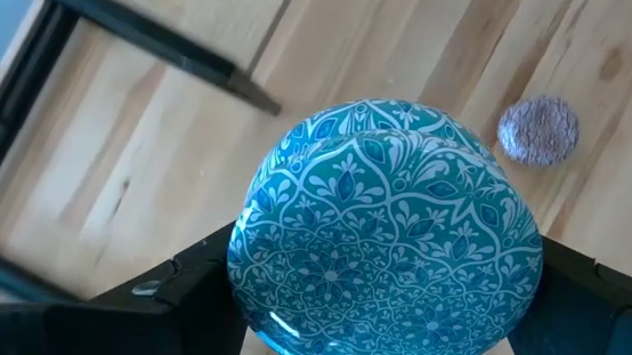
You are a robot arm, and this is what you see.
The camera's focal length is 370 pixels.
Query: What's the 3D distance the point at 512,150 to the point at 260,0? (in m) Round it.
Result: 0.27
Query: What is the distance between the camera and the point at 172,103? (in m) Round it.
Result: 0.35
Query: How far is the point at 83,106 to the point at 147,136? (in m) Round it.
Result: 0.07
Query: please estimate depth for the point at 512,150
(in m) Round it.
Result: 0.32
